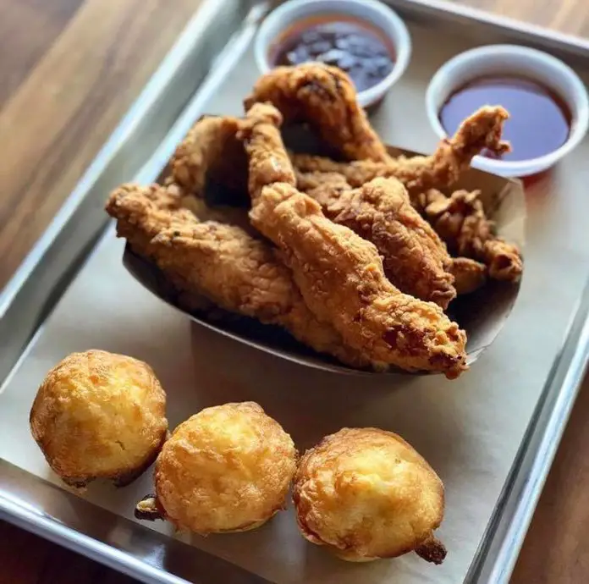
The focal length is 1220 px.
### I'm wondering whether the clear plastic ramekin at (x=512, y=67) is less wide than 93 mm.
yes

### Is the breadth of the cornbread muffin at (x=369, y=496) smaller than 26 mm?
no

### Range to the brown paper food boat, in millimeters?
485 mm

